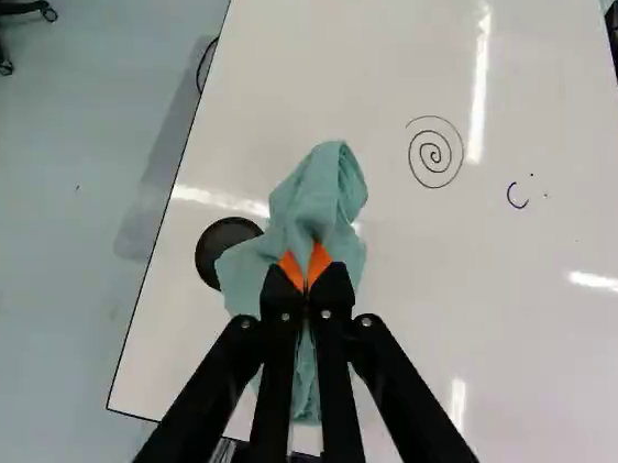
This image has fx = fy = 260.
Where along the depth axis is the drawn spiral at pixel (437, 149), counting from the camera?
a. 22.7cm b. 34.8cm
b
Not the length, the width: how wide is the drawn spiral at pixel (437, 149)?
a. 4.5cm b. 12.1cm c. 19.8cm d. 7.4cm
d
